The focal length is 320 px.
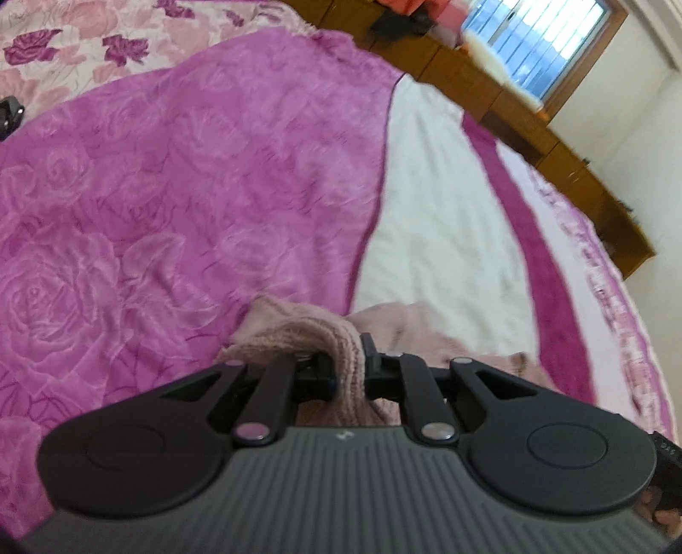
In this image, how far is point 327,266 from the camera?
0.28m

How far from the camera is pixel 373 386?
9.5cm

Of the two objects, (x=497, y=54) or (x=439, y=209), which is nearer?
(x=439, y=209)

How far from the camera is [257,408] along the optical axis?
6.7cm

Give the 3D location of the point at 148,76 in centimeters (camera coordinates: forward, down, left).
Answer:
(31.7, -25.9, 27.4)

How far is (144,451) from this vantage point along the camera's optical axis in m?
0.05

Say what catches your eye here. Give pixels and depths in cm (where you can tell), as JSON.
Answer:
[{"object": "small pale pink knitted garment", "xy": [299, 324]}, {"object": "bed cover", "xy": [170, 192], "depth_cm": 22.7}]

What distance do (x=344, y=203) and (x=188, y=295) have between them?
0.680 ft

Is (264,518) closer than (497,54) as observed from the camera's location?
Yes

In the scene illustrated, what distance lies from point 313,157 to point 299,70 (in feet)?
1.14

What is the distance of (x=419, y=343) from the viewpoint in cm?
26.3

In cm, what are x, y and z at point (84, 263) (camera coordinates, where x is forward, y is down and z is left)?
(15.8, 0.0, 17.5)

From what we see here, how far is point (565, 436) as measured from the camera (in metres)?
0.05

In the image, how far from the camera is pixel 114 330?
0.15 meters

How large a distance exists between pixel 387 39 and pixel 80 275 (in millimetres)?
2241

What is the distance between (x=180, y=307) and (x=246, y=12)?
3.151 feet

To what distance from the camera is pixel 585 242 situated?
0.92 m

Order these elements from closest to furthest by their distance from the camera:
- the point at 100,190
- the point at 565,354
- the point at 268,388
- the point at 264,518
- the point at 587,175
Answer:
the point at 264,518, the point at 268,388, the point at 100,190, the point at 565,354, the point at 587,175
